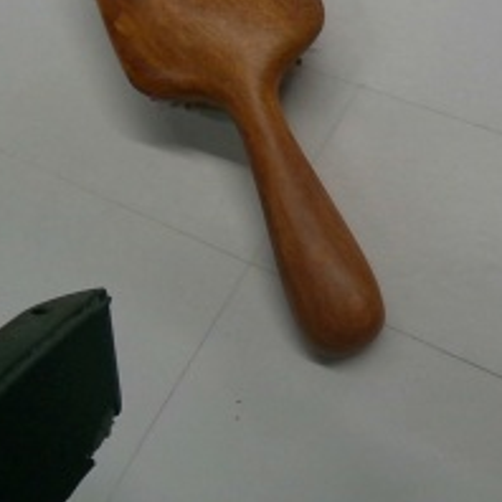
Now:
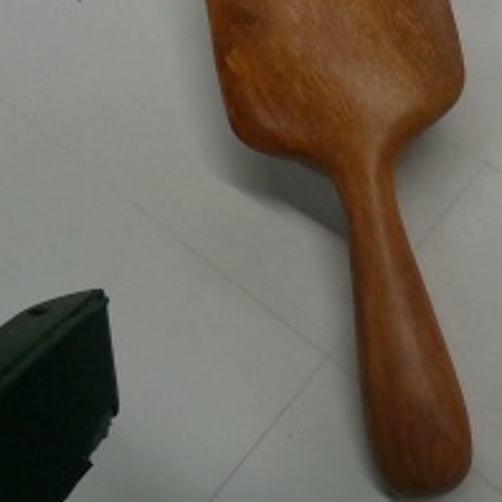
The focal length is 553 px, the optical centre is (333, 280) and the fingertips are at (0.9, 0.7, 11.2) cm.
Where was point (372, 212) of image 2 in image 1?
[262, 126]
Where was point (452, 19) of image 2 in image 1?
out of view
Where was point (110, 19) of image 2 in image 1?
[6, 25]
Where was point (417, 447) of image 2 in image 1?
[333, 304]
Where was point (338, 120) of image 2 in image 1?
[220, 55]
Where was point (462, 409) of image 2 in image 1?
[367, 268]
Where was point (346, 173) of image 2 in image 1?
[234, 99]
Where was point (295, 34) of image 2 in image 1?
out of view
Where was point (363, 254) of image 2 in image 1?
[260, 162]
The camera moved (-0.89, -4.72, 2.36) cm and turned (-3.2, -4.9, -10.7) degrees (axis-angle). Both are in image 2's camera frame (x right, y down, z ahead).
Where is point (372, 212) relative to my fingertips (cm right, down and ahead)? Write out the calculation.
Match in image 1: (262, 126)
Lens distortion: small
With the camera's turn undone = (262, 126) rotated by (3.2, 4.9, 10.7) degrees = (342, 87)
Disparity in y = 87 − 212 = -125 px
Pixels from centre = 87 − 280 = -193 px
Depth = (focal length × move down − pixels from centre × move ahead) ÷ disparity = (553 × (-4.72) − (-193) × 2.36) ÷ (-125) = (-2610.16 − (-455.48)) ÷ (-125) = -2154.68 ÷ (-125) = 17.2 cm
Right of the camera = (x − centre x) × depth ÷ focal length = (372 − 333) × 17.2 ÷ 553 = 1.2 cm
Down from the camera = (y − centre y) × depth ÷ focal length = (212 − 280) × 17.2 ÷ 553 = -2.1 cm
Offset = (right, down, depth) − fingertips = (1.2, -2.1, 17.2) − (0.9, 0.7, 11.2) = (0.3, -2.8, 6.0) cm
Between the fingers? no
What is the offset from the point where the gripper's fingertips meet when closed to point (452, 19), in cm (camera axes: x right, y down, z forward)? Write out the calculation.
Match in image 1: out of view, so can't triangulate
Depth ≈ 19.0 cm
Right of the camera = (x − centre x) × depth ÷ focal length = (452 − 333) × 19.0 ÷ 553 = 4.1 cm
Down from the camera = (y − centre y) × depth ÷ focal length = (19 − 280) × 19.0 ÷ 553 = -9.0 cm
Offset = (right, down, depth) − fingertips = (4.1, -9.0, 19.0) − (0.9, 0.7, 11.2) = (3.2, -9.7, 7.8) cm
Between the fingers? no
